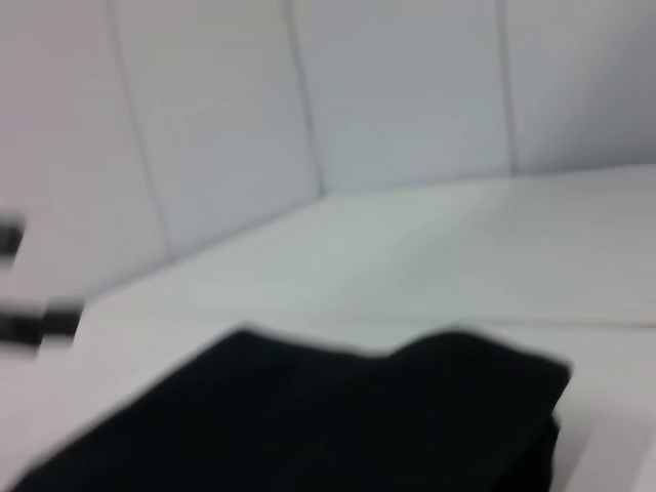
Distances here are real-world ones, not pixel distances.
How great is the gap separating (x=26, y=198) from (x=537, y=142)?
0.754 meters

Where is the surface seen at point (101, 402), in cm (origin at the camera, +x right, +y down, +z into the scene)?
(-18.6, 12.4, 50.1)

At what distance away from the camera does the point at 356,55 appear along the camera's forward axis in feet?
3.695

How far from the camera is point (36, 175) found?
2.638 ft

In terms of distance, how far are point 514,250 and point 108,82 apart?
1.978 feet

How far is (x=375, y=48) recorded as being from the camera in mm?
1101

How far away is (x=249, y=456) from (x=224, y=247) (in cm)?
67.9

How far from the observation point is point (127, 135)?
907 millimetres

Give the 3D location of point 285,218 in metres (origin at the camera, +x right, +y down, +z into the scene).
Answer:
(-0.090, -0.054, 1.148)

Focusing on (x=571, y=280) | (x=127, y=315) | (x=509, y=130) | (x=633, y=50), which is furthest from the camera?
(x=509, y=130)

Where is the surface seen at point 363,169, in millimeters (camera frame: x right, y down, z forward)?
(56, -152, 1200)

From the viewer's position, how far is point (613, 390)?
34.8 centimetres

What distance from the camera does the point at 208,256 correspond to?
0.974 meters

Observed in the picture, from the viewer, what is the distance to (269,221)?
44.93 inches

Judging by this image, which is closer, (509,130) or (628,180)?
(628,180)

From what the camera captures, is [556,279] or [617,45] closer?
[556,279]

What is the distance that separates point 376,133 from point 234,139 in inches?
10.52

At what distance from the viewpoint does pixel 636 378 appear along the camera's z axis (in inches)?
13.97

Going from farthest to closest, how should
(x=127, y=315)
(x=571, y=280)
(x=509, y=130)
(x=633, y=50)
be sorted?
1. (x=509, y=130)
2. (x=633, y=50)
3. (x=127, y=315)
4. (x=571, y=280)

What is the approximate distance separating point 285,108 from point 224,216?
25.3 cm

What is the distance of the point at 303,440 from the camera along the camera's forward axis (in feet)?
1.186

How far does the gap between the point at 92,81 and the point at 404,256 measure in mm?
498
